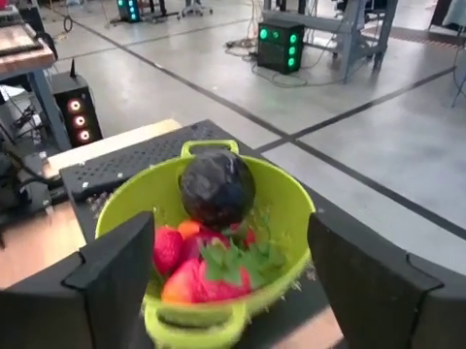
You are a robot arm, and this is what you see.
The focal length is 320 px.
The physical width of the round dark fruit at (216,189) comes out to 5.8 cm.
